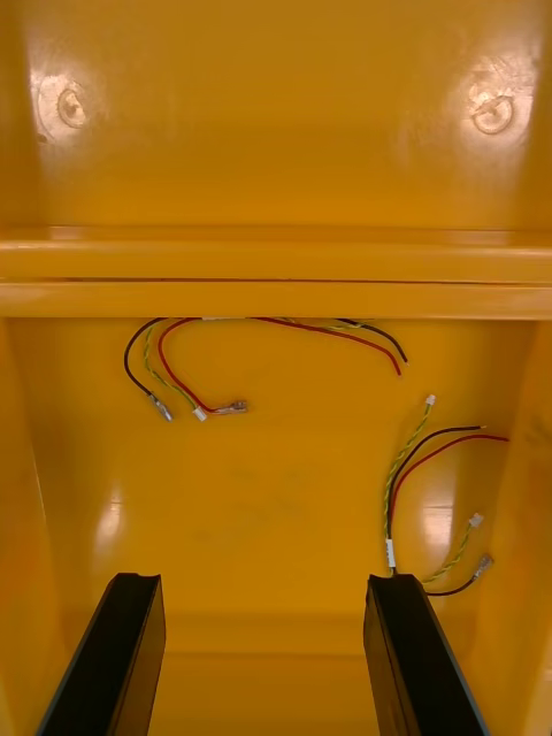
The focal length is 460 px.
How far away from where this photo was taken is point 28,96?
0.22m

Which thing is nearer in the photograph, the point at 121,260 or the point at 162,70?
the point at 121,260

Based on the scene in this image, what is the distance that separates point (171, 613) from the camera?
326 millimetres

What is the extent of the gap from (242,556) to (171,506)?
0.06 meters

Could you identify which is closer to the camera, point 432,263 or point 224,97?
point 432,263

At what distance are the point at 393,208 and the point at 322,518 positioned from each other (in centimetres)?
19.6

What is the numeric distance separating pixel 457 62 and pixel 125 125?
0.543ft

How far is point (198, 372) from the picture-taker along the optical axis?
0.878 feet

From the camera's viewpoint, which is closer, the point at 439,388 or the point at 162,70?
the point at 162,70

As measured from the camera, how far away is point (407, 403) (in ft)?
0.90

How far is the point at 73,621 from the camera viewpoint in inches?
12.93

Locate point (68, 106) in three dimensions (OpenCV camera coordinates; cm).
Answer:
(-9.9, -13.0, 22.4)

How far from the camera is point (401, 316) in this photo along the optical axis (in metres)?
0.19

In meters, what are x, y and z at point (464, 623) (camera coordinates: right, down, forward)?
(0.145, 0.188, 0.329)

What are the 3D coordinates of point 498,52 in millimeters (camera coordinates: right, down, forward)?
(112, -152, 216)

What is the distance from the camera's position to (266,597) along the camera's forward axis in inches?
12.64

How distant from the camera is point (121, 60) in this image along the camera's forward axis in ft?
0.71

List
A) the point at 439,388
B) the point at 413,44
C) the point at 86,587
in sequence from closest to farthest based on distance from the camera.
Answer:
1. the point at 413,44
2. the point at 439,388
3. the point at 86,587

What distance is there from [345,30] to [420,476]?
250mm

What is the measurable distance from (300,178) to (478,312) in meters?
0.11

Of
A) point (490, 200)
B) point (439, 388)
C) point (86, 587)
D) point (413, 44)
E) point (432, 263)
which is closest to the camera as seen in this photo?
point (432, 263)

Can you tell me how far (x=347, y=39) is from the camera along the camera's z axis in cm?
21.4

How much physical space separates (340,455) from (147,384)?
0.415 feet
